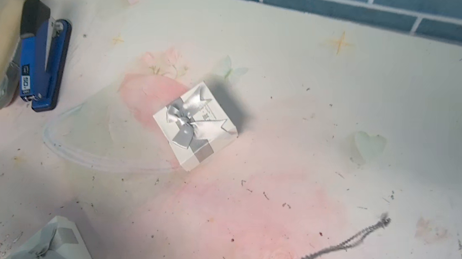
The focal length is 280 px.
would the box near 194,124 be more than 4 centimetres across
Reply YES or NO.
YES.

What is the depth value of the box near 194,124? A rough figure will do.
33 centimetres.

